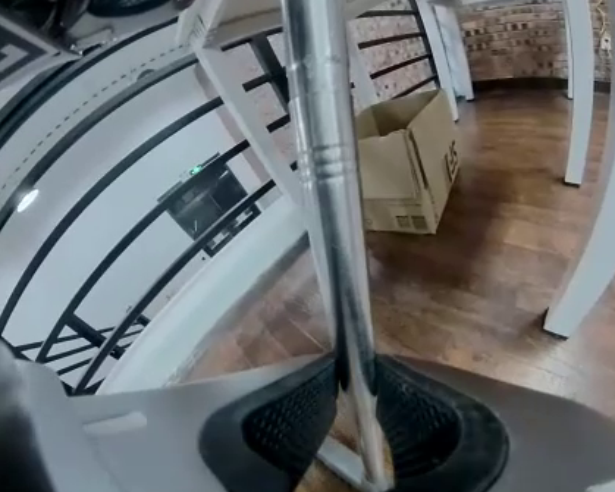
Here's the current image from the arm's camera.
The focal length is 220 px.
Seen from the camera, point (x=310, y=335) lies at a depth of 508 millimetres.
Seen from the camera, point (x=329, y=247) lies at a depth of 88 millimetres.
Seen from the camera, point (x=512, y=169) lies at a depth of 496 millimetres.
Seen from the camera, point (x=504, y=174) lies at a depth of 506 millimetres.
